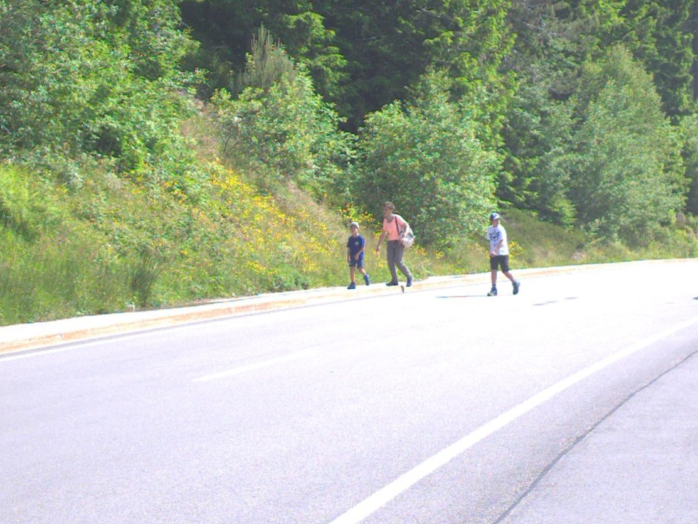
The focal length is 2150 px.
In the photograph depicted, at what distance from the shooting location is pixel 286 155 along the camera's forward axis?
52.6 metres

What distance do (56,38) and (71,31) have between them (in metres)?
2.61

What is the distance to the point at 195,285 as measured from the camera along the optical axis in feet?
125

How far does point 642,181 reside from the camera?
7747 centimetres

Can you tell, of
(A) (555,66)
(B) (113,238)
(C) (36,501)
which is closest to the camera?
(C) (36,501)

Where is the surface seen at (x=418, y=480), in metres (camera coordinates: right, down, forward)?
(0.38, 1.19, 11.83)

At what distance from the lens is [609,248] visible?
70.9 meters

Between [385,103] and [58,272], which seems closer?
[58,272]

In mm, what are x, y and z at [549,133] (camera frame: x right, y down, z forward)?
(7411, -4727, 79327)

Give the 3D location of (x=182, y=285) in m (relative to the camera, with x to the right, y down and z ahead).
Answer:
(-2.89, 0.40, 37.24)

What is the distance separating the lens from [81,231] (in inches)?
1418

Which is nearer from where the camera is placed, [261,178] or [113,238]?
[113,238]

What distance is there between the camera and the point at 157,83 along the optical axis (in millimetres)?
42856

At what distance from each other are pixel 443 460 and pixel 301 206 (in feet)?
124

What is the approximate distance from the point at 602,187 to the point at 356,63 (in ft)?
58.8

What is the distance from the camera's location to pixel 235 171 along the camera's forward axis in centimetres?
4826

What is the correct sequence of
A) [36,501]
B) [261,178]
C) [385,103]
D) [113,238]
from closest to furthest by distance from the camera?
1. [36,501]
2. [113,238]
3. [261,178]
4. [385,103]

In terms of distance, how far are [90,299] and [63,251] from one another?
0.94m

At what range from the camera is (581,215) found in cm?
7519

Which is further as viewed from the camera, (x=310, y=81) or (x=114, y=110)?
(x=310, y=81)

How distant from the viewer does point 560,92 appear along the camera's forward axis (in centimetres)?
7598

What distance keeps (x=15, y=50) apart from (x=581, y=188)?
4188 cm

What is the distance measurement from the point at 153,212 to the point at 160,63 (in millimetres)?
6058
